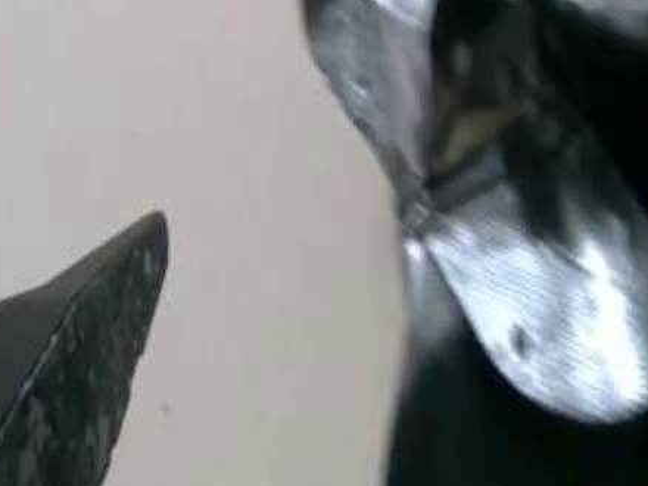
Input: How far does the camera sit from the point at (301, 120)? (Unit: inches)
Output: ~8.3 inches
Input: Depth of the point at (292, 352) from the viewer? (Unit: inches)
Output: ~9.0 inches
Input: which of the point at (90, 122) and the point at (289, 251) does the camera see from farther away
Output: the point at (90, 122)
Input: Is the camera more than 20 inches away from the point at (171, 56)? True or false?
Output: false
